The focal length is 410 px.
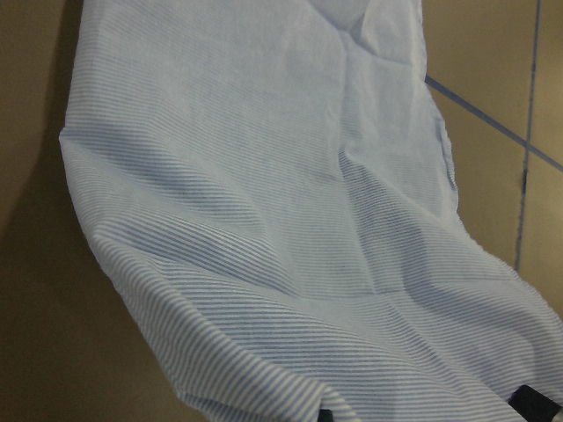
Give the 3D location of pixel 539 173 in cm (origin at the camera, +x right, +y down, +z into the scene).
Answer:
(36.3, -5.6, 57.5)

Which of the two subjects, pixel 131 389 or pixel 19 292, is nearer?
pixel 19 292

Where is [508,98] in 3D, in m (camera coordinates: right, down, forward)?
(0.298, -0.152, 0.536)

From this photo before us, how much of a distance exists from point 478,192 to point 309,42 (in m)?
0.28

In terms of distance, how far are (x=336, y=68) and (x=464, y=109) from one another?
8.23 inches

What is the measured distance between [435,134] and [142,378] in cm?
36.0

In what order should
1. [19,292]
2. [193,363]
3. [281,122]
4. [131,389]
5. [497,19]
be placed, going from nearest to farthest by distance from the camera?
[193,363]
[19,292]
[131,389]
[281,122]
[497,19]

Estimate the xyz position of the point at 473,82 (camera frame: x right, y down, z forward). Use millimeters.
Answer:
(231, -158, 491)

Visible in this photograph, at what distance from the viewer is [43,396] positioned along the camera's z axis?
8.95 inches

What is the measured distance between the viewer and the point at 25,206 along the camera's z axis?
0.747 ft

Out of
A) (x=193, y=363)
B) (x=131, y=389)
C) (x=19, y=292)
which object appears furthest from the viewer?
(x=131, y=389)

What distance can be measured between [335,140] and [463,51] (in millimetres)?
259

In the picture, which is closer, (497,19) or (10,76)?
(10,76)

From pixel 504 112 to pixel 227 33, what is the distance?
0.40m

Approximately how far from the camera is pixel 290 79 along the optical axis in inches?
12.64

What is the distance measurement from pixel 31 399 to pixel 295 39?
0.30m

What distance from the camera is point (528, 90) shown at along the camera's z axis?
56.7 centimetres

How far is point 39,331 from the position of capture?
227 mm

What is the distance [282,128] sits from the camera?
1.008 ft

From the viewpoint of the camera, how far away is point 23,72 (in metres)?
0.23

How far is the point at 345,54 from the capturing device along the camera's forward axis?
36.1 centimetres

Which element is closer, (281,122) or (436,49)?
(281,122)

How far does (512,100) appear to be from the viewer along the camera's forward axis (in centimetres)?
54.1
